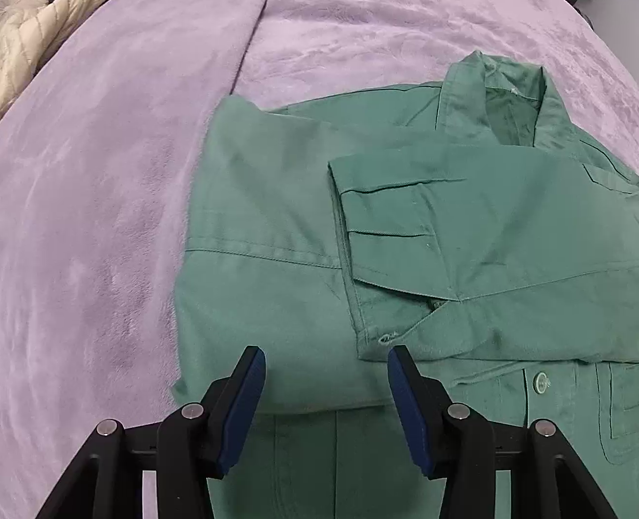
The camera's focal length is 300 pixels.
[request] Which has the larger distance to the camera, the purple blanket @ (78,234) or the spot at pixel (437,87)? Answer in a sentence.
[reply] The spot at pixel (437,87) is the farther one.
[request] How far is the green button-up shirt @ (421,245) from me, looking through this camera? Answer in a sentence.
[reply] The depth is 0.192 metres.
[request] ok so the folded sleeve cuff @ (386,332) and the spot at pixel (564,146), which one is further away from the camera in this shot
Answer in a sentence.
[reply] The spot at pixel (564,146) lies farther out.
[request] For this image, determine the depth of the spot at pixel (484,185). Answer in a sentence.
[reply] I'd estimate 0.200 metres.
[request] Need depth of the spot at pixel (203,315) from the camera. Tell me briefly.
[reply] Roughly 0.172 metres.
[request] How far does the spot at pixel (288,111) lie from the point of view of this shot? Answer in a sentence.
[reply] I'd estimate 0.229 metres.
[request] Estimate how far from the lens the spot at pixel (150,319) is. Tell me briefly.
[reply] Roughly 0.166 metres from the viewpoint.
